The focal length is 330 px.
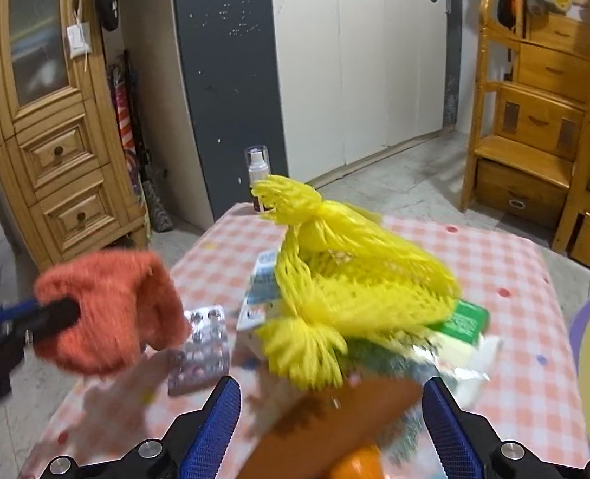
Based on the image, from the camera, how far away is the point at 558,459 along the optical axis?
0.14m

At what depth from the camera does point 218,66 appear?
100.1cm

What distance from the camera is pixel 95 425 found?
21.6cm

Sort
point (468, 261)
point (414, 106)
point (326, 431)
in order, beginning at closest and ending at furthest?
point (326, 431)
point (468, 261)
point (414, 106)

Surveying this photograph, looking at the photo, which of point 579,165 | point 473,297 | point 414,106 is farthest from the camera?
point 414,106

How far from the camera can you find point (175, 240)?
133.9cm

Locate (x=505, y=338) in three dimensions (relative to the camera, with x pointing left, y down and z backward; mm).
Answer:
(-186, 82, -244)

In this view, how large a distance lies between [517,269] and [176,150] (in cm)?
116.0

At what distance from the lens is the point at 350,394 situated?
0.18 meters

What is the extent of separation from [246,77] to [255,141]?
255 mm

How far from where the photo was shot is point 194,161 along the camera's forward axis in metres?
1.12

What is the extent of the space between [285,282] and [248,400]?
102 mm

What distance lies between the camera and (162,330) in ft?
0.70

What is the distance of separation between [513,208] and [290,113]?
1.01 metres

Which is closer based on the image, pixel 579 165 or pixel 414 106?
pixel 579 165

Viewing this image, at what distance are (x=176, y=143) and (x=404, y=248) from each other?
3.682ft

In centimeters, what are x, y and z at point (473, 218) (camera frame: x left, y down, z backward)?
(-72.8, -11.1, -124.6)

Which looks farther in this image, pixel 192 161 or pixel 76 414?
pixel 192 161

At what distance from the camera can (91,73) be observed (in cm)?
85.6

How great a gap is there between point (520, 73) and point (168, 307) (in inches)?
77.57

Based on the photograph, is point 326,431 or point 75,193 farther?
point 75,193

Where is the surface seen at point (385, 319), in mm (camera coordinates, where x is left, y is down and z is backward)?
(-53, 47, -187)

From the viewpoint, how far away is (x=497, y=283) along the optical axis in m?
0.31
